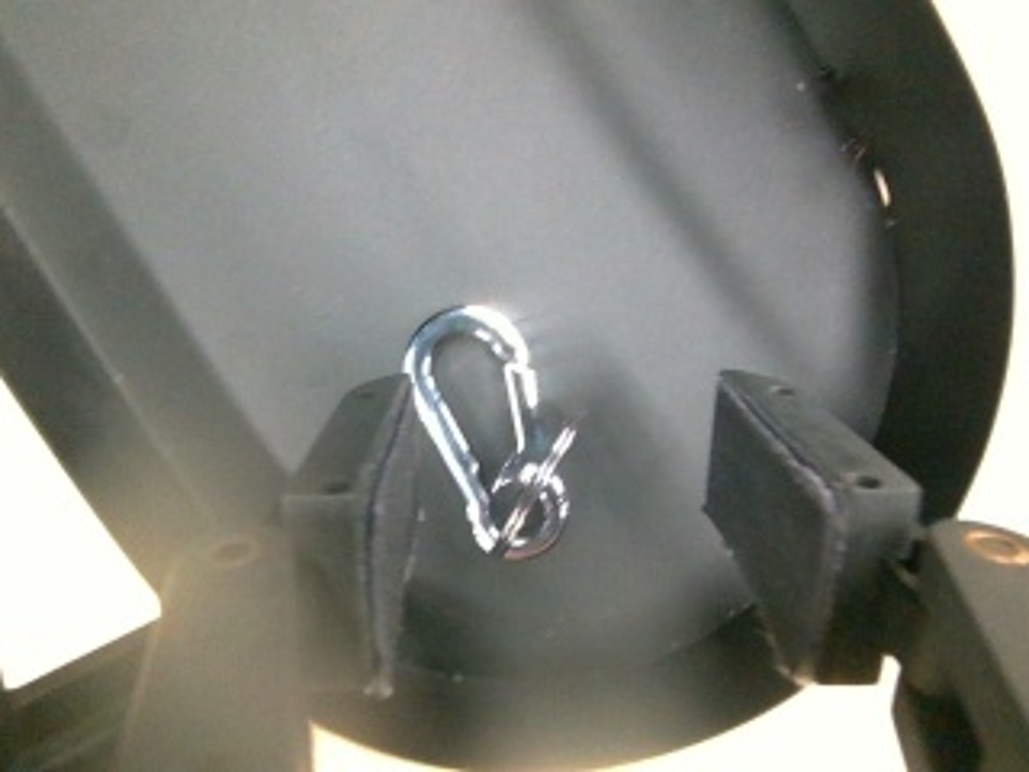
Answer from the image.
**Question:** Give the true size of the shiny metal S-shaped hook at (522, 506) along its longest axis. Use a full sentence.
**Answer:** The length of the shiny metal S-shaped hook at (522, 506) is about 5.0 centimeters.

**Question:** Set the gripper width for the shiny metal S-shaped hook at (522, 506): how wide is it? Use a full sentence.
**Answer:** Side to side, the width of the shiny metal S-shaped hook at (522, 506) is about 2.1 centimeters.

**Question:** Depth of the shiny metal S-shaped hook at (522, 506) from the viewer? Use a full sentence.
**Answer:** In this image, the depth of the shiny metal S-shaped hook at (522, 506) is roughly 14.0 centimeters.

